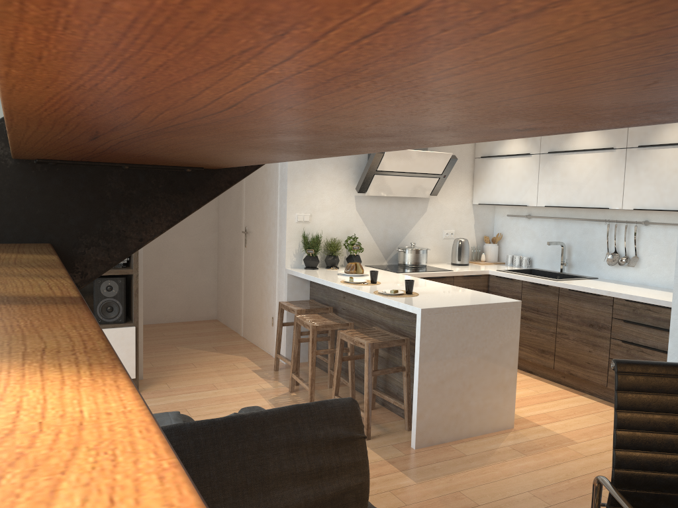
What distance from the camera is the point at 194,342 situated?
19.1ft

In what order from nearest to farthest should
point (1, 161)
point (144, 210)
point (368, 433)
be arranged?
point (1, 161), point (144, 210), point (368, 433)

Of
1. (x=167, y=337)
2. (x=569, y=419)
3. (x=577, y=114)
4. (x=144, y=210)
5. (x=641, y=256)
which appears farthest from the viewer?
(x=167, y=337)

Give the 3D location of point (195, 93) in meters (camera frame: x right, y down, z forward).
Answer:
(-0.06, -0.07, 0.25)

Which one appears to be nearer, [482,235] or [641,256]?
[641,256]

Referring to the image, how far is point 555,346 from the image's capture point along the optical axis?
4.82 meters

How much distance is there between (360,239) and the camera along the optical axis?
215 inches

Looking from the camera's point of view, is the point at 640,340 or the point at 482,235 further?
the point at 482,235

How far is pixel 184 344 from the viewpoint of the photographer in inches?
227

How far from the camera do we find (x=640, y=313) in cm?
416

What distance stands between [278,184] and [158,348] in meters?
1.96

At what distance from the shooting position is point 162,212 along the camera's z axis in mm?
965

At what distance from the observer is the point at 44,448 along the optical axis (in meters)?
0.18

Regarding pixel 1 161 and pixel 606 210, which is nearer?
pixel 1 161

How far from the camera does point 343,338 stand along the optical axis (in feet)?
12.6

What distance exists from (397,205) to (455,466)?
9.45ft

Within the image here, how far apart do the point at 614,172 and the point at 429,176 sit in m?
1.59

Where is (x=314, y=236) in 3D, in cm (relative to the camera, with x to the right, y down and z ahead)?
(-22, -15, 518)

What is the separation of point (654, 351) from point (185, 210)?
401 centimetres

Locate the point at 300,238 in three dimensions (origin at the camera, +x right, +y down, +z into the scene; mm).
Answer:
(-341, -137, 5175)

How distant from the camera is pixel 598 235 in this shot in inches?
202

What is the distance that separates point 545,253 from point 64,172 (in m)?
5.33

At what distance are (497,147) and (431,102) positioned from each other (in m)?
5.76
